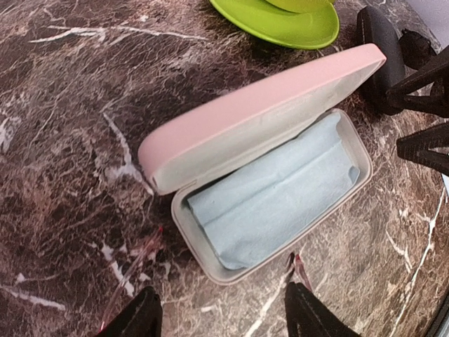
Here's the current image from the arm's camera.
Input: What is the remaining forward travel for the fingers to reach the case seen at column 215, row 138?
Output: 2.3 centimeters or so.
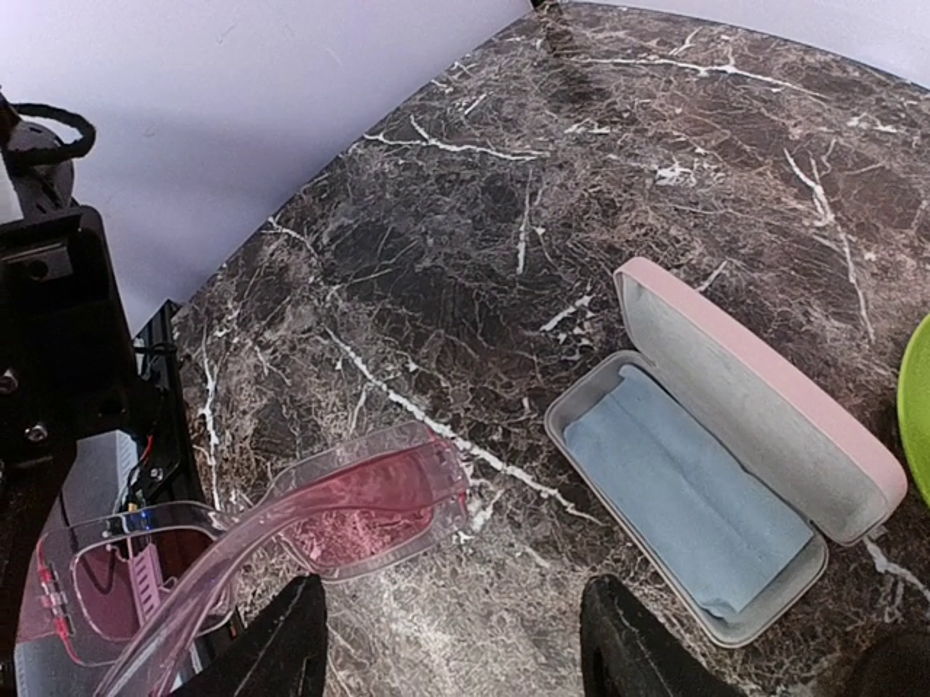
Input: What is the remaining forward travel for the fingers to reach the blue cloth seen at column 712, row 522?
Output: 9.2 centimeters or so.
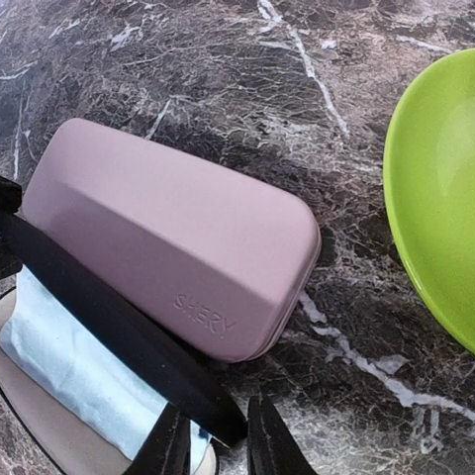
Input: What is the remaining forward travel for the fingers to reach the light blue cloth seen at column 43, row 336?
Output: 5.8 centimeters or so.
